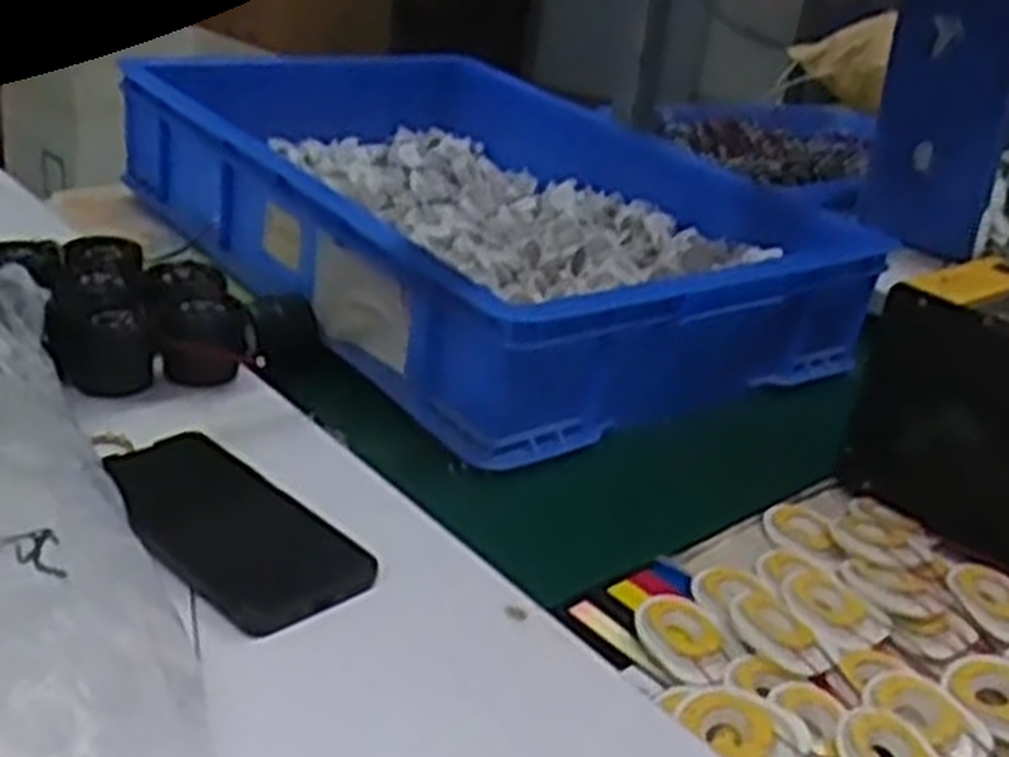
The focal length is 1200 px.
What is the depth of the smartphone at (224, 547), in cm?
60.4
